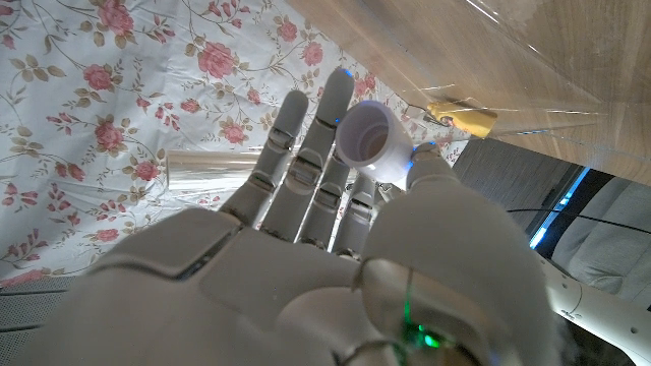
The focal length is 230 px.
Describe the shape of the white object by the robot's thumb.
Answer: It is a short, hollow cylinder with a round opening.
Could you work out the distance between the point at (x=72, y=48) and the spot seen at (x=463, y=116)? (in metres) Leave out the unit.
Answer: 0.949
I want to know how far the point at (x=263, y=92) is from the point at (x=471, y=158). (in metres) Leave out the unit.
Answer: 1.951
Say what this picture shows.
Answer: A grey robot hand holds a small white cylindrical object above a floral-patterned cloth, with a clear cylindrical object lying on the cloth and a yellow item on a wooden surface nearby.
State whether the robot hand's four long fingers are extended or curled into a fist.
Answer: Extended
Find which of the point at (x=456, y=156) and the spot seen at (x=463, y=116) lies farther from the camera.
Answer: point at (x=456, y=156)
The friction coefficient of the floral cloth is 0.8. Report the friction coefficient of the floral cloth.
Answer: The friction coefficient of the floral cloth is 0.8.
